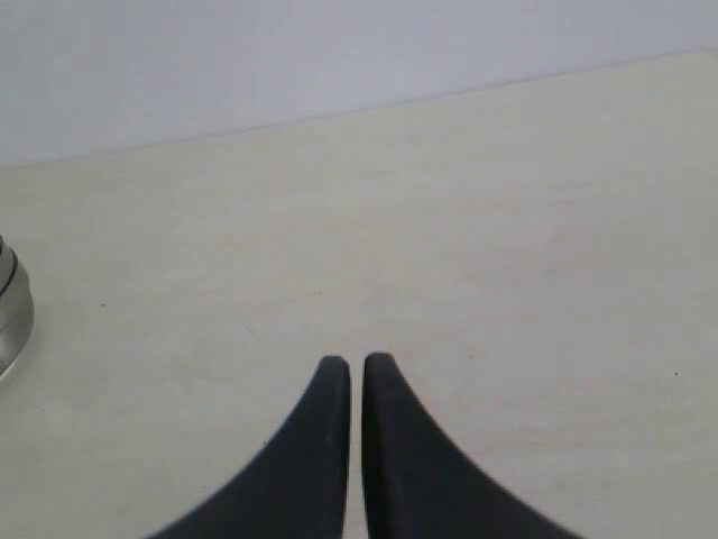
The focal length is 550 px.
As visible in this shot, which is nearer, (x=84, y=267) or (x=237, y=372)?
(x=237, y=372)

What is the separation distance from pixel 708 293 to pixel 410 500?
0.35 metres

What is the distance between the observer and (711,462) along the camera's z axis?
261 mm

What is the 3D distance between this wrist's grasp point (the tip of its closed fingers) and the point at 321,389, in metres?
0.02

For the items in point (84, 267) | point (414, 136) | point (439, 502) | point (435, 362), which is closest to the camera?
point (439, 502)

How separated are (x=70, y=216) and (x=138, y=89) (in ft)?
0.58

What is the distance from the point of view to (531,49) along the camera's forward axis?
2.074 ft

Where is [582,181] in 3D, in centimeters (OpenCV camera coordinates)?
(18.8, -5.5, 46.3)

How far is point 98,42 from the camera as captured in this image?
619 millimetres

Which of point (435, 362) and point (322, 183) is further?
point (322, 183)

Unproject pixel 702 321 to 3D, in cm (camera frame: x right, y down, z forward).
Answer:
(20.2, 4.4, 32.6)

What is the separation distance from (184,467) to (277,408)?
0.193 ft

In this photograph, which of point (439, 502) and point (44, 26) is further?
point (44, 26)

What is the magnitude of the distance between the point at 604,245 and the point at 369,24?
14.34 inches

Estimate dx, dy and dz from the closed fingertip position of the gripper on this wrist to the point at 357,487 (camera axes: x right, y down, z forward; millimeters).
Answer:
(1, 15, -11)

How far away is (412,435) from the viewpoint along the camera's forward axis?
0.274 feet

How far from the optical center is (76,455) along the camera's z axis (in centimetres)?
32.8

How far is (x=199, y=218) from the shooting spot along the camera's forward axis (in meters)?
0.52

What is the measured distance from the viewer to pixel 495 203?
458 millimetres

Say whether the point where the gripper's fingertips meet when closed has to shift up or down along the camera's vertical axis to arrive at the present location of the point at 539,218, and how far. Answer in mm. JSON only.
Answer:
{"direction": "up", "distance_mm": 54}

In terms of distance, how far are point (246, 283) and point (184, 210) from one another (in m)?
0.15

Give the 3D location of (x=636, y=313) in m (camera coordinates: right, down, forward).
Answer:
(0.170, 0.041, 0.339)

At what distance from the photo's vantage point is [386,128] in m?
0.61

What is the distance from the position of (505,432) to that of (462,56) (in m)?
0.47

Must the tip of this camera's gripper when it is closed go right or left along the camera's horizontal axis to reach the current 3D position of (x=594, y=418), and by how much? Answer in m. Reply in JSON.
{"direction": "right", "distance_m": 0.123}

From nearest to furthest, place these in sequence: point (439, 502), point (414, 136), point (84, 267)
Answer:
point (439, 502) → point (84, 267) → point (414, 136)

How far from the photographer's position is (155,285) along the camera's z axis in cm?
44.8
